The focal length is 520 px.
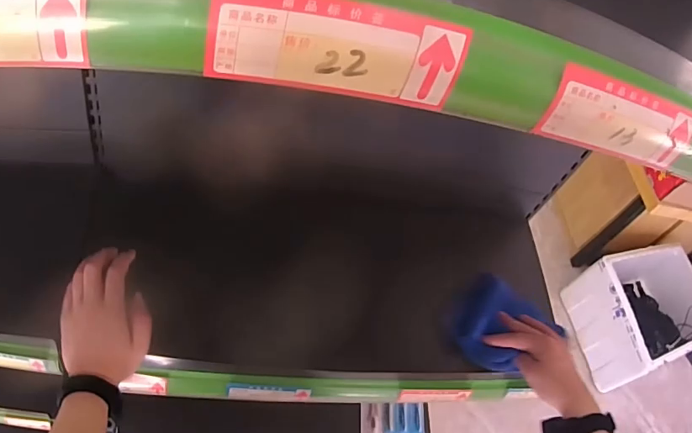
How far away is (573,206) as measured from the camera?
78.79 inches

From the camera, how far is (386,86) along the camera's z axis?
18.7cm

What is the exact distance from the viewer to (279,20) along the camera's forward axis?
0.162 m

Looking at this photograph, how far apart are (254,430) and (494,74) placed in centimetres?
81.7

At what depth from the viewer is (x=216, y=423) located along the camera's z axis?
0.831m

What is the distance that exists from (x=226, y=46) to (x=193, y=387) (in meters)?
0.411

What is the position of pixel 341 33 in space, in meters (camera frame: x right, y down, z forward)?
(-0.001, -0.062, 0.169)

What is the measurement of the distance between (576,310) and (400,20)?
1839mm

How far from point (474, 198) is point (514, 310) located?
0.180 meters

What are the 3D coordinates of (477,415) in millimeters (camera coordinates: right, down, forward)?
(436, 630, 1548)

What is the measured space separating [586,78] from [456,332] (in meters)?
0.426

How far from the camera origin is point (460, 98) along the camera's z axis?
19.4 cm

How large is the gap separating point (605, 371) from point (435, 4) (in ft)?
6.001

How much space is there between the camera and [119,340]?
43.9cm

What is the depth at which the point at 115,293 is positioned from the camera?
1.450 ft

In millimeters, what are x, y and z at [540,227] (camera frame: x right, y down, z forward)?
(778, 34, 1964)

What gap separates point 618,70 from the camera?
0.190 meters

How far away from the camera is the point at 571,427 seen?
17.97 inches
